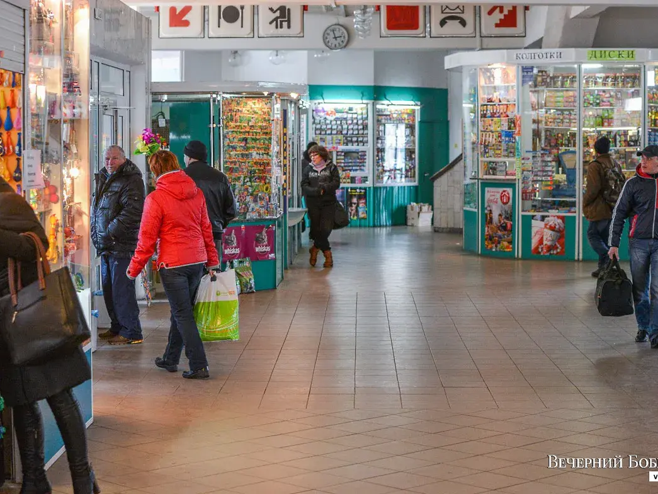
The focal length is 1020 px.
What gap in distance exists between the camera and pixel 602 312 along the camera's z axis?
7652 millimetres

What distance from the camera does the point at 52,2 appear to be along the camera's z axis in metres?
5.19

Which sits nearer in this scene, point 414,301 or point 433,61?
point 414,301

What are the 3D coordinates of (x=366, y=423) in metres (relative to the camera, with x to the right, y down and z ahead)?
(0.20, 0.97, 5.59)

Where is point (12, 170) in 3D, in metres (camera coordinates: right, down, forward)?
(-1.41, -0.34, 4.57)

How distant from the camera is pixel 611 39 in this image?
1418 cm

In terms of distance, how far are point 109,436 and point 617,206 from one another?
420cm

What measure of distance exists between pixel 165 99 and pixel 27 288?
6.99 m

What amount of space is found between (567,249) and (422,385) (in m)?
7.46

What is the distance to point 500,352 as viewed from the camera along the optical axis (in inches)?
296

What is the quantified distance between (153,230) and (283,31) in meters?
10.5

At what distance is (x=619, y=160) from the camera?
13551 millimetres

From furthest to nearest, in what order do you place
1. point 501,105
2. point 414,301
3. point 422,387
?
1. point 501,105
2. point 414,301
3. point 422,387

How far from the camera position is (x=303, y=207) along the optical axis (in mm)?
16713

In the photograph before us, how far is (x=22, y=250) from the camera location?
4042mm

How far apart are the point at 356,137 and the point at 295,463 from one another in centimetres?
1512

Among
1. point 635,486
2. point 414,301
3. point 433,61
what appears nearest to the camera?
point 635,486

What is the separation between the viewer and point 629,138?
1346 cm

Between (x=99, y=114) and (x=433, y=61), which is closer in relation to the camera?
(x=99, y=114)

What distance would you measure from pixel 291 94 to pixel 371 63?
8709 millimetres

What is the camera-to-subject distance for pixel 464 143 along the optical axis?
1462cm

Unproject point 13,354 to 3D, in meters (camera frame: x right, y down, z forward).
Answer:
(-1.23, 0.42, 3.98)

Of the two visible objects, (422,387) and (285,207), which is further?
(285,207)
